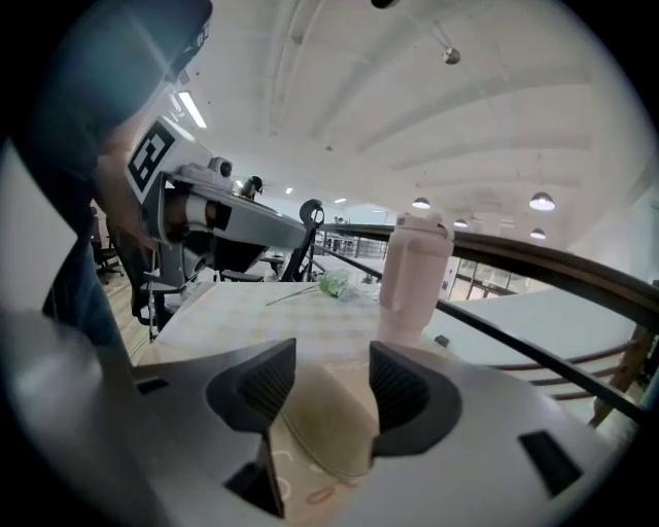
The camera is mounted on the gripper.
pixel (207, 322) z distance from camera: 28.5 centimeters
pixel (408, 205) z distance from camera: 579.2 centimeters
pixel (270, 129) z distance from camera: 323.3 centimeters
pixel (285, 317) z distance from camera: 38.2 centimeters
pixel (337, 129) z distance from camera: 334.8 centimeters
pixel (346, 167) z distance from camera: 463.1 centimeters
